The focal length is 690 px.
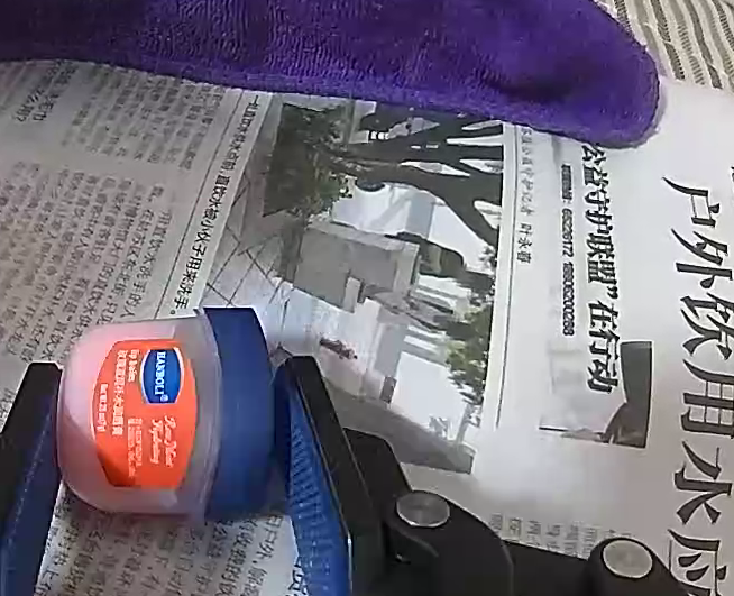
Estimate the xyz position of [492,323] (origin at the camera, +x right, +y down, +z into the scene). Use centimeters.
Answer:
(2.6, 0.6, 14.2)

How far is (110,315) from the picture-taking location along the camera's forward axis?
13.2 cm

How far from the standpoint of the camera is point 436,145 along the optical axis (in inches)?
6.52

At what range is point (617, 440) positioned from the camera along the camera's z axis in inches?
5.15

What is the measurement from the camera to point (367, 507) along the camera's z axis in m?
0.09

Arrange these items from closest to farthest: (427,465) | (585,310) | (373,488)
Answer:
(373,488) < (427,465) < (585,310)

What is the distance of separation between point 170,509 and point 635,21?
20.9cm

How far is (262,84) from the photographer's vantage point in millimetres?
169

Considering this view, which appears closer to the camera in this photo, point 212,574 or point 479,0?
point 212,574

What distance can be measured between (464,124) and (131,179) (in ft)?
0.28

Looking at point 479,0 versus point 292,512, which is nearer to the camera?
point 292,512

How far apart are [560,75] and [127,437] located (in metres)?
0.13

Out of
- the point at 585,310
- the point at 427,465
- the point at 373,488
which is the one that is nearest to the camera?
the point at 373,488

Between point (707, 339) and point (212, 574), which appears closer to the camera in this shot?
point (212, 574)

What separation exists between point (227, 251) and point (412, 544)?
83mm

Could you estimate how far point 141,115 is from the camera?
0.16 meters

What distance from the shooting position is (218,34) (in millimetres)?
158

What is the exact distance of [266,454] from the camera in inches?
4.21

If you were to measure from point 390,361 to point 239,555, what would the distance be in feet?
0.15

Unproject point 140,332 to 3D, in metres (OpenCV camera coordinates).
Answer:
(-0.037, 0.006, 0.111)

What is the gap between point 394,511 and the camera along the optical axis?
8.6cm

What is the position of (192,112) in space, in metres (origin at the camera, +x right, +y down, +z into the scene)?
(-0.043, -0.046, 0.164)

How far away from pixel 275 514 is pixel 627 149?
0.12 meters
